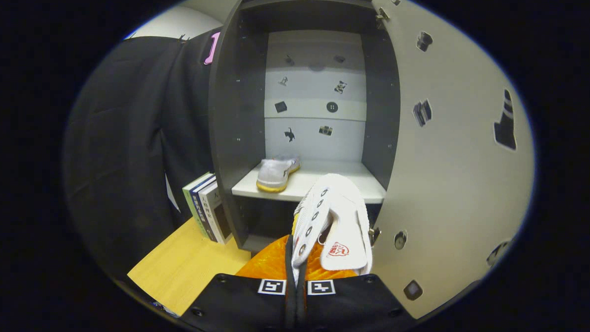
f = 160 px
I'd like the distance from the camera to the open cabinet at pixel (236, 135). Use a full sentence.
From the viewpoint of this photo, the open cabinet at pixel (236, 135) is 13.6 inches away.

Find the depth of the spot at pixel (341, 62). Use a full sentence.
The spot at pixel (341, 62) lies at roughly 16.9 inches from the camera.

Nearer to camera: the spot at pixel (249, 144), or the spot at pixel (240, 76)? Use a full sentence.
In this photo, of the spot at pixel (249, 144) and the spot at pixel (240, 76), the one closer to the camera is the spot at pixel (240, 76).

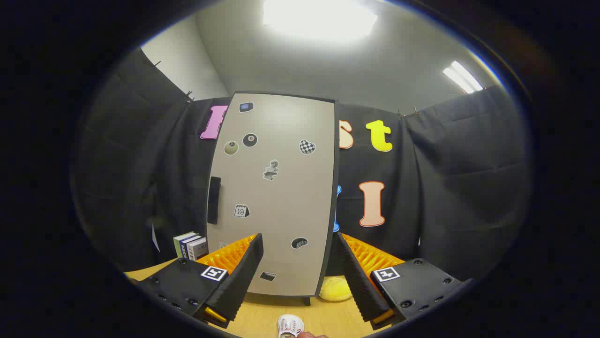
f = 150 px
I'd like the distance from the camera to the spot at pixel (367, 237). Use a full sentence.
From the viewpoint of this photo, the spot at pixel (367, 237) is 28.7 inches away.

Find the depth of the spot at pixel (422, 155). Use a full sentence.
The spot at pixel (422, 155) lies at roughly 28.3 inches from the camera.

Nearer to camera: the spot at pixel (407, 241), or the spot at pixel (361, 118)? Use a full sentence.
In this photo, of the spot at pixel (407, 241) and the spot at pixel (361, 118), the one closer to the camera is the spot at pixel (407, 241).

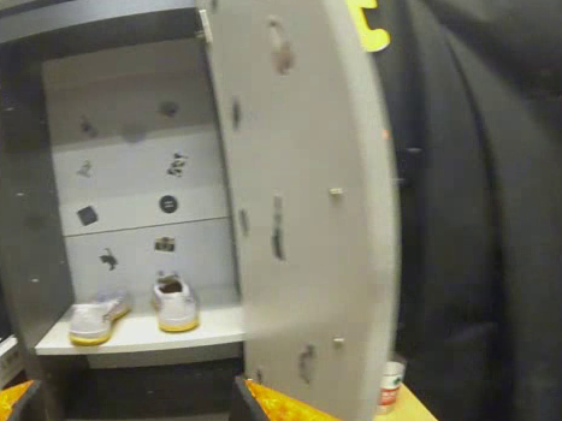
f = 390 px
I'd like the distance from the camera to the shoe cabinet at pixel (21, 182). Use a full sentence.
From the viewpoint of this photo, the shoe cabinet at pixel (21, 182) is 20.5 inches away.

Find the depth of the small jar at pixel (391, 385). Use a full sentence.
The small jar at pixel (391, 385) lies at roughly 27.7 inches from the camera.

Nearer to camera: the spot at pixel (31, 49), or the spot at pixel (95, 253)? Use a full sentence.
In this photo, of the spot at pixel (31, 49) and the spot at pixel (95, 253), the one closer to the camera is the spot at pixel (31, 49).

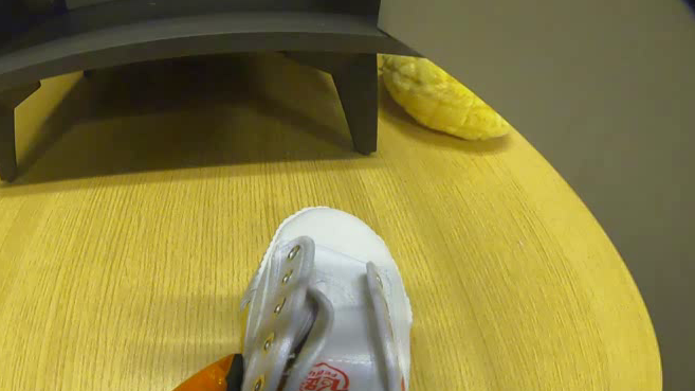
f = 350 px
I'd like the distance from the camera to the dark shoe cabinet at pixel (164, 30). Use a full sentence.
From the viewpoint of this photo, the dark shoe cabinet at pixel (164, 30) is 6.8 inches away.

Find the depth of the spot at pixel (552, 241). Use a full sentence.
The spot at pixel (552, 241) lies at roughly 10.4 inches from the camera.

